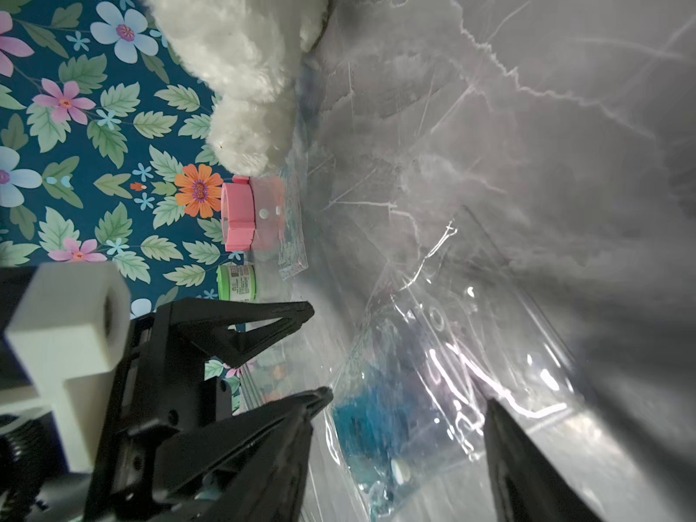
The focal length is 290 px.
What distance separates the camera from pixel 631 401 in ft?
0.254

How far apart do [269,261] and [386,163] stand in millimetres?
316

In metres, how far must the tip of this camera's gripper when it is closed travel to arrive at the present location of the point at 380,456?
0.136

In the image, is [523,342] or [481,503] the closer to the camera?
[523,342]

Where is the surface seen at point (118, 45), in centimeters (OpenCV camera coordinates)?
(-41.0, -36.7, 58.9)

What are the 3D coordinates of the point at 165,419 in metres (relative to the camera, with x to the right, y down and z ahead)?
(-0.089, 0.073, 0.162)

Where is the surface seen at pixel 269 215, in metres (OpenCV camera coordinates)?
(-0.113, -0.065, 0.457)

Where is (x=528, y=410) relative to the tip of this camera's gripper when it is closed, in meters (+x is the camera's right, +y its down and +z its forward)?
(0.056, 0.007, 0.012)

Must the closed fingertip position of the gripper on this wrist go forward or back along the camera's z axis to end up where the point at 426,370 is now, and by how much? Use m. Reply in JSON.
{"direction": "forward", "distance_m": 0.063}

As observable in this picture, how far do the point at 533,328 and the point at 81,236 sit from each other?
75.5cm

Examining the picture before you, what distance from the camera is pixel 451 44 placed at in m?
0.132

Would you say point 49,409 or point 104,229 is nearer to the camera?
point 49,409

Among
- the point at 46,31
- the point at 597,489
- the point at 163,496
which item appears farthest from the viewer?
the point at 46,31

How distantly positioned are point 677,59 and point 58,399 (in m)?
0.223

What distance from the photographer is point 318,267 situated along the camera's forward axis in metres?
0.292

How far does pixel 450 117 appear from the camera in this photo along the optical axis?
0.134m

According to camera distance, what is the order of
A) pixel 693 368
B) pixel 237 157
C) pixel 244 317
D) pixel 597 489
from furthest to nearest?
pixel 237 157, pixel 244 317, pixel 597 489, pixel 693 368

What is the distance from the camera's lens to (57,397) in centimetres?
12.4

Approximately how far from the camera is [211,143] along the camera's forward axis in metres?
0.271

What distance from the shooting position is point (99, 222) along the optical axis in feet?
2.038

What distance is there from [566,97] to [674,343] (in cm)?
7.7

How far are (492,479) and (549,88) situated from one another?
12.5 centimetres

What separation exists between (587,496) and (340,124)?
247mm

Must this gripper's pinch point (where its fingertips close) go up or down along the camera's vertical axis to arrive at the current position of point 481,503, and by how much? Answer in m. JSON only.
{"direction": "down", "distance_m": 0.056}

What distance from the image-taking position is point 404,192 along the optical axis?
0.553ft

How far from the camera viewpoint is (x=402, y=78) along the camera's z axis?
0.165m
